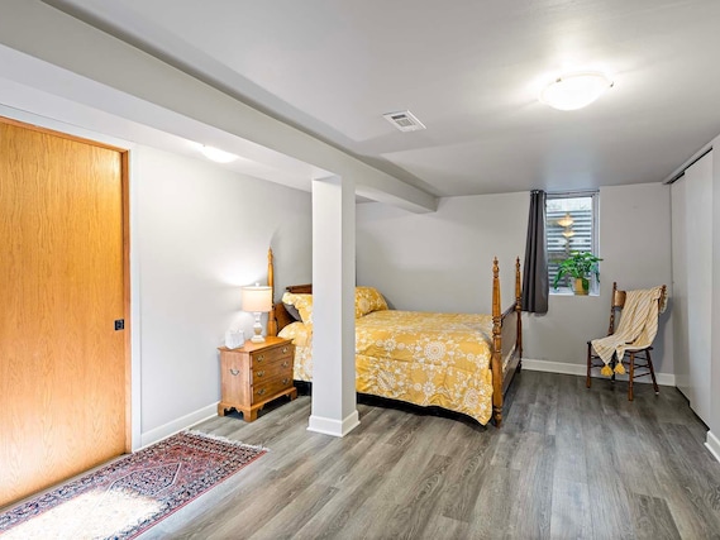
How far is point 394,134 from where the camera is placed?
2748mm

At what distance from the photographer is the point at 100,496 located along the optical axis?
2.46m

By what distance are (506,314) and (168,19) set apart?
351 centimetres

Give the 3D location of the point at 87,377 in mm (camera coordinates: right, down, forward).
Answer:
(-1837, 728, 2840)

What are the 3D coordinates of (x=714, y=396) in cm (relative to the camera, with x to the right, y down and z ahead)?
(253, 90, 280)

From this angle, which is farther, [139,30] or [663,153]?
[663,153]

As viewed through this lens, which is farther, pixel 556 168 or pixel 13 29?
pixel 556 168

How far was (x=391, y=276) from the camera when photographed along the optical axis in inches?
229

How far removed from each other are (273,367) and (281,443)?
851 mm

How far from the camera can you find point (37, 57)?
4.62 ft

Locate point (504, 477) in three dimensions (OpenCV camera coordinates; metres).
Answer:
(0.92, 1.33, 2.56)

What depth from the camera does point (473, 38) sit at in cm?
156

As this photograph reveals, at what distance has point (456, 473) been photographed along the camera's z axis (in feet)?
8.63

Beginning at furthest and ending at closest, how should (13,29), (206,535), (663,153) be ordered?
(663,153), (206,535), (13,29)

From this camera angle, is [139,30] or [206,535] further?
[206,535]

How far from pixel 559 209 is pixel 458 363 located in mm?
2776

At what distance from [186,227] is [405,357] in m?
2.20

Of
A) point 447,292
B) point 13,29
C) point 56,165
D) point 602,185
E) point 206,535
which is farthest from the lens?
point 447,292

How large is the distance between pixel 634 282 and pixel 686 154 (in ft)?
5.77

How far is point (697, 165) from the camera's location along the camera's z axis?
325 centimetres

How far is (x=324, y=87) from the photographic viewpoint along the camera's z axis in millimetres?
2031

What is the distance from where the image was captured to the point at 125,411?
304cm

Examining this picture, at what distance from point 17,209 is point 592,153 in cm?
400
